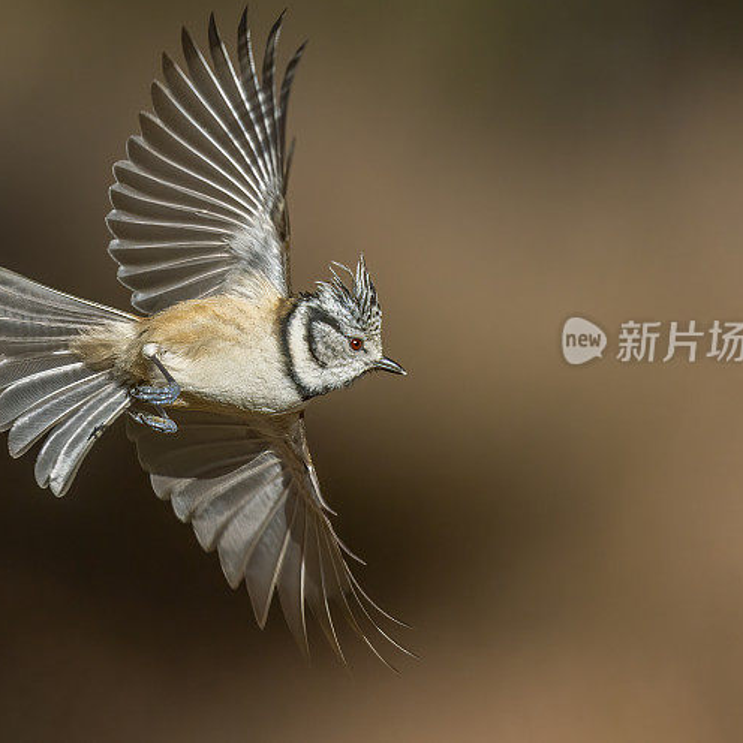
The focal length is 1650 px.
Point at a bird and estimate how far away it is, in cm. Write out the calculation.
Position in the image: (202, 345)
Endpoints: (162, 57), (306, 655)
Size in the image = √((306 − 162)² + (655 − 57)²) = 615 px
True size ≈ 15.8 cm
Distance from the camera = focal length × true size / size in the image = 1650 × 15.8 / 615 = 42.4 cm
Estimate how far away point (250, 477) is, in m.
0.463
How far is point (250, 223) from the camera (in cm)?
42.3
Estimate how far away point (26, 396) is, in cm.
42.5
